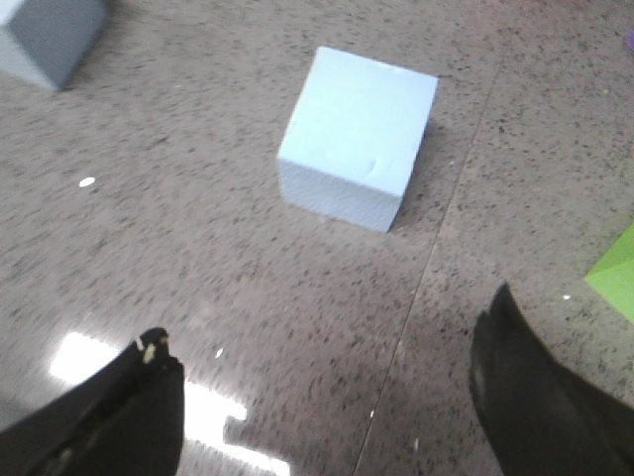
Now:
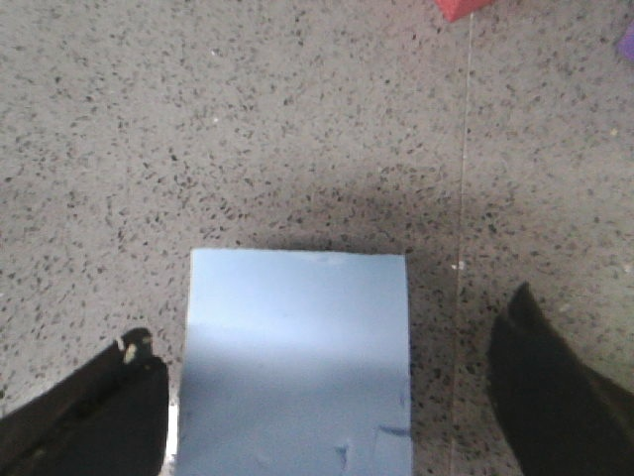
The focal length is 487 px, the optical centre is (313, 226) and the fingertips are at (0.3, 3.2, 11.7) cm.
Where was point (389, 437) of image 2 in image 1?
[399, 164]
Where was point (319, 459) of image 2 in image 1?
[358, 163]
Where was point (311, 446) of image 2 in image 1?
[356, 156]
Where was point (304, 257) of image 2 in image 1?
[379, 65]
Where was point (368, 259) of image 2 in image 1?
[415, 74]
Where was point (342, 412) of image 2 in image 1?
[377, 144]
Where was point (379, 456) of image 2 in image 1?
[391, 171]
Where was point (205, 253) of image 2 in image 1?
[326, 50]
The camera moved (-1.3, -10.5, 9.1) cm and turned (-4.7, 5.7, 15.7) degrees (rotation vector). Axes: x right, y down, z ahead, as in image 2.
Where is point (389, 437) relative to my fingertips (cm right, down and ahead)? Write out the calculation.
In image 1: (399, 164)
Lens distortion: small
Corrected for the turn = (399, 164) rotated by (4.7, -5.7, -15.7) degrees = (326, 110)
Parallax in y = 110 - 437 = -327 px
Pixels from centre = 110 - 226 = -116 px
Depth = (focal length × move down - pixels from centre × move ahead) / parallax = (487 × (-10.5) - (-116) × 9.1) / (-327) = (-5113.5 - (-1055.6)) / (-327) = -4057.9 / (-327) = 12.4 cm
Right of the camera = (x - centre x) × depth / focal length = (389 - 313) × 12.4 / 487 = 1.9 cm
Down from the camera = (y - centre y) × depth / focal length = (437 - 226) × 12.4 / 487 = 5.4 cm
Offset = (right, down, depth) - fingertips = (1.9, 5.4, 12.4) - (0.3, 3.2, 11.7) = (1.6, 2.2, 0.7) cm
Is that point where the fingertips would close? no
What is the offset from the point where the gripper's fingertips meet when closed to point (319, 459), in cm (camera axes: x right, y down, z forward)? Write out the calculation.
In image 1: (358, 163)
Lens distortion: small
Corrected for the turn = (358, 163) rotated by (4.7, -5.7, -15.7) degrees = (286, 119)
Parallax in y = 119 - 459 = -340 px
Pixels from centre = 119 - 226 = -107 px
Depth = (focal length × move down - pixels from centre × move ahead) / parallax = (487 × (-10.5) - (-107) × 9.1) / (-340) = (-5113.5 - (-973.7)) / (-340) = -4139.8 / (-340) = 12.2 cm
Right of the camera = (x - centre x) × depth / focal length = (319 - 313) × 12.2 / 487 = 0.2 cm
Down from the camera = (y - centre y) × depth / focal length = (459 - 226) × 12.2 / 487 = 5.8 cm
Offset = (right, down, depth) - fingertips = (0.2, 5.8, 12.2) - (0.3, 3.2, 11.7) = (-0.1, 2.6, 0.5) cm
Is that point where the fingertips would close? no
